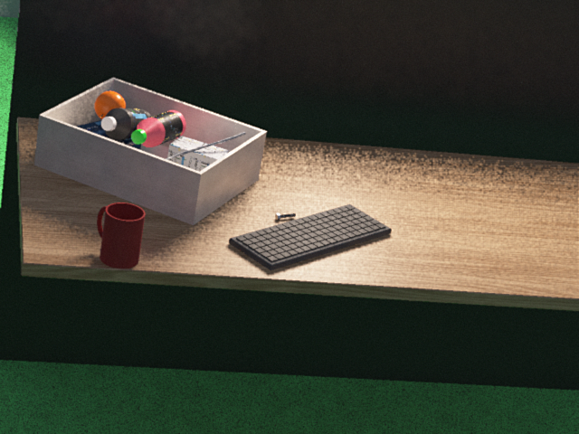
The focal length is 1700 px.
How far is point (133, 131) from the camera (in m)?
3.704
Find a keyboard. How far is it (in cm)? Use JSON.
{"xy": [309, 236], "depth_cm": 356.7}
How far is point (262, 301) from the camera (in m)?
4.448
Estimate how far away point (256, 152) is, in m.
3.747
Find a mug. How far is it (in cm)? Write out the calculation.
Pixel: (120, 234)
Edge pixels: (114, 267), (122, 203)
Apparent size = sqrt((122 - 114)^2 + (267 - 203)^2) = 64 px
Physical size: about 12.9 cm
Distance from the camera = focal length * physical size / apparent size = 1700 * 12.9 / 64 = 342.7 cm
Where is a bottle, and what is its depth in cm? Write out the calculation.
Pixel: (123, 122)
Edge pixels: (112, 109), (134, 130)
Apparent size = sqrt((134 - 112)^2 + (130 - 109)^2) = 30 px
Physical size: about 6.7 cm
Distance from the camera = focal length * physical size / apparent size = 1700 * 6.7 / 30 = 379.7 cm
